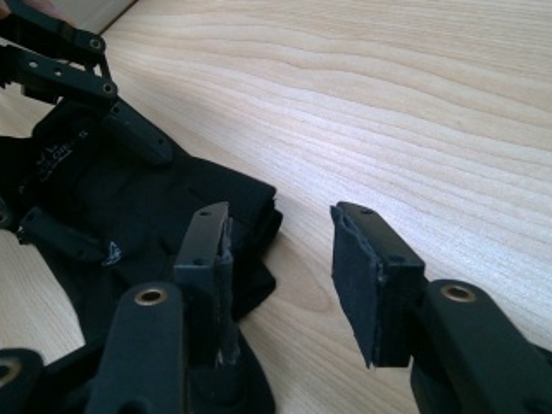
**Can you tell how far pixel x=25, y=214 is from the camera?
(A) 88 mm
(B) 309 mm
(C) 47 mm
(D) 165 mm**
(D)

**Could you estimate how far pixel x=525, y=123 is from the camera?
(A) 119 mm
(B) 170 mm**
(B)

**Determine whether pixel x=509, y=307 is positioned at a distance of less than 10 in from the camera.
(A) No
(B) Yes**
(B)

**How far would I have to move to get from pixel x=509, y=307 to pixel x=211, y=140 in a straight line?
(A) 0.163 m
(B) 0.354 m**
(A)

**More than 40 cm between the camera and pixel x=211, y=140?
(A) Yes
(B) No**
(B)

